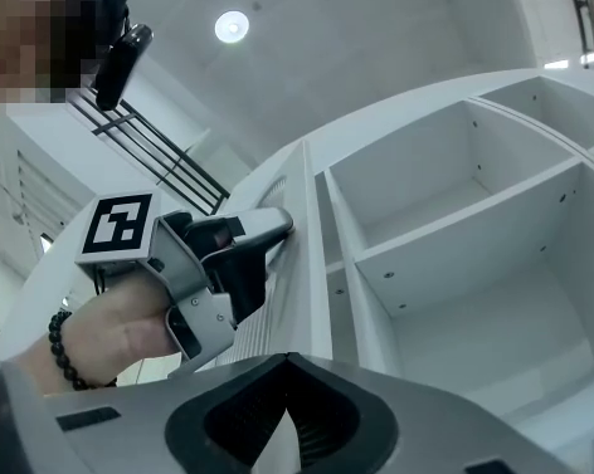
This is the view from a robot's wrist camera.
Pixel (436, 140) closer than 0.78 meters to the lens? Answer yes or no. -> Yes
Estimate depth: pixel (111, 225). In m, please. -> The depth is 0.105 meters.
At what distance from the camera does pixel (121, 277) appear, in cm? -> Somewhere near 10.8 centimeters.
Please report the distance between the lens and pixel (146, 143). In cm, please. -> 170.8 centimeters or so.
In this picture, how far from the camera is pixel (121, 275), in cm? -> Somewhere near 11.0 centimeters.
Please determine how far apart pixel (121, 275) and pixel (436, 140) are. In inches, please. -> Estimated: 24.8 inches.
